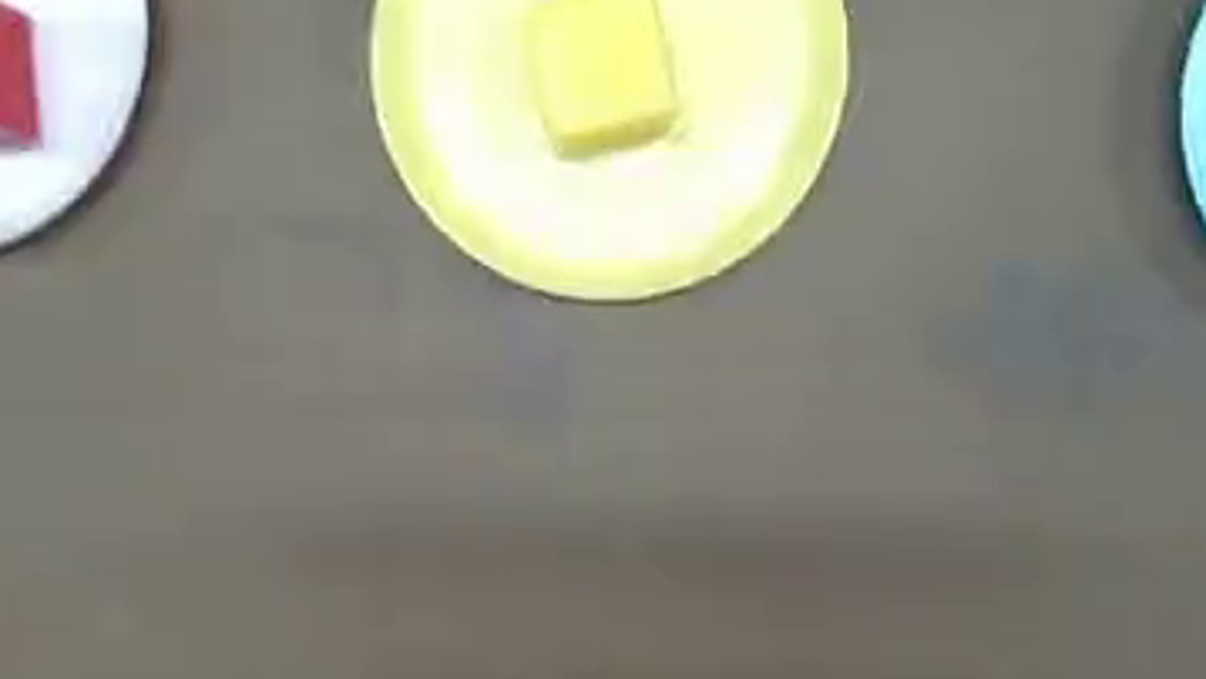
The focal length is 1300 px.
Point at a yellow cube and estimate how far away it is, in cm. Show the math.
Pixel: (599, 52)
Edge pixels: (532, 86), (666, 53)
Size in the image = sqrt((666 - 532)**2 + (86 - 53)**2) = 138 px
Physical size ~ 5.2 cm
Distance = focal length * physical size / size in the image = 1300 * 5.2 / 138 = 49.0 cm
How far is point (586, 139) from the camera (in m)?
0.501
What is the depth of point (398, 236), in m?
0.530
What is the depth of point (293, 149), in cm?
52.7
